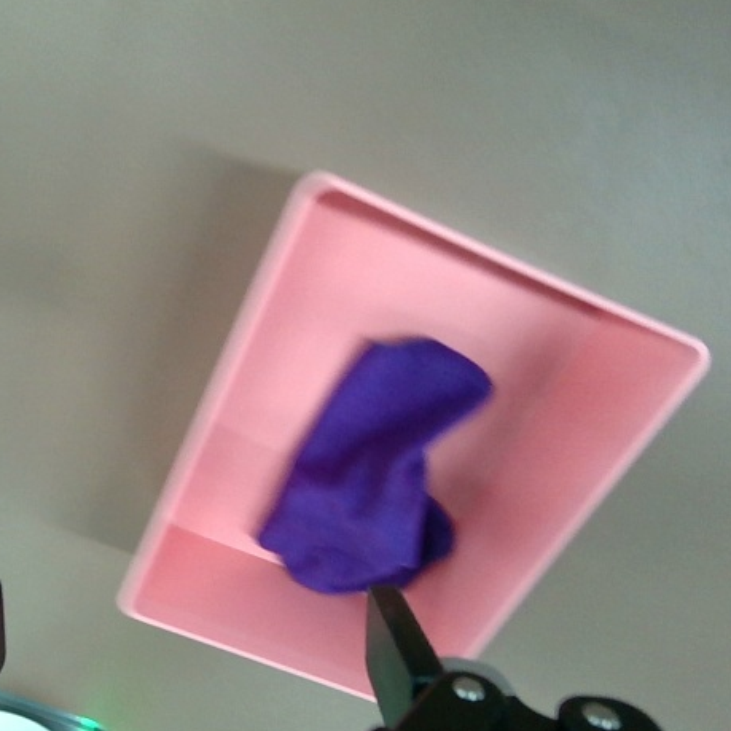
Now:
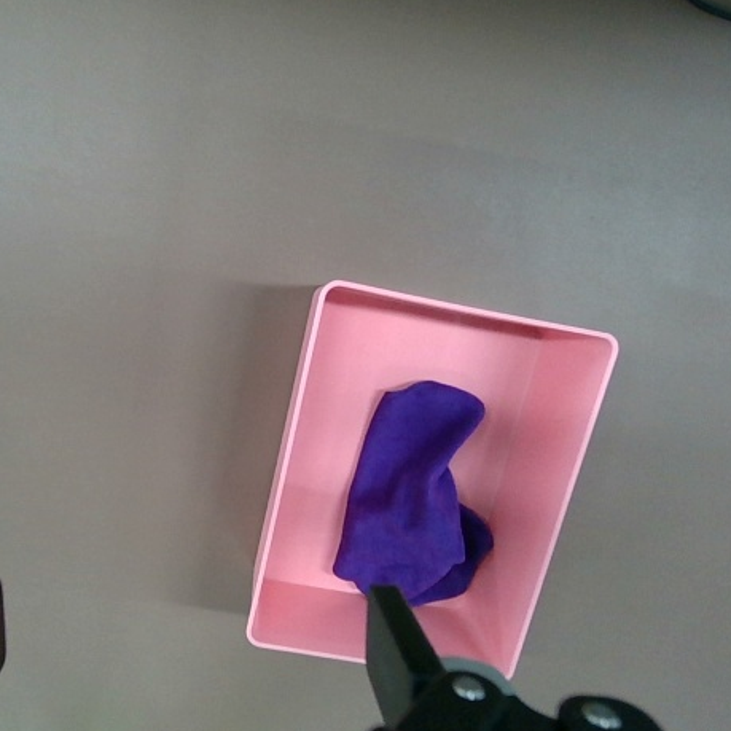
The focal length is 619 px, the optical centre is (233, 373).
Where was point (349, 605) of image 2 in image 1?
[267, 575]
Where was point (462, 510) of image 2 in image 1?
[427, 504]
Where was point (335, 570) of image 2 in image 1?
[259, 537]
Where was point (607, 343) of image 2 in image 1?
[694, 354]
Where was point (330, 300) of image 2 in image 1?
[321, 202]
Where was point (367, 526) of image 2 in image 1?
[306, 498]
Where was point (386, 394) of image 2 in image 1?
[371, 345]
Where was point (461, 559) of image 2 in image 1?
[408, 563]
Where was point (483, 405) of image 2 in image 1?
[492, 383]
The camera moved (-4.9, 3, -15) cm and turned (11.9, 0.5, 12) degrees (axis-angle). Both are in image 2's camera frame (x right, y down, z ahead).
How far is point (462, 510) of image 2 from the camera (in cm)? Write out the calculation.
In image 1: (427, 504)
Lens distortion: small
Corrected for the turn = (427, 504) rotated by (-11.9, -0.5, -12) degrees = (471, 598)
Disparity in y = 598 - 510 = 88 px
Pixels from centre = 598 - 373 = 225 px
Depth = (focal length · move down - pixels from centre · move ahead) / disparity = (619 · 3 - 225 · (-15)) / 88 = (1857 - (-3375)) / 88 = 5232 / 88 = 59.5 cm
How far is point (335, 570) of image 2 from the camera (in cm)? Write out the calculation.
In image 1: (259, 537)
Lens distortion: small
Corrected for the turn = (259, 537) rotated by (-11.9, -0.5, -12) degrees = (306, 674)
Disparity in y = 674 - 570 = 104 px
Pixels from centre = 674 - 373 = 301 px
Depth = (focal length · move down - pixels from centre · move ahead) / disparity = (619 · 3 - 301 · (-15)) / 104 = (1857 - (-4515)) / 104 = 6372 / 104 = 61.3 cm
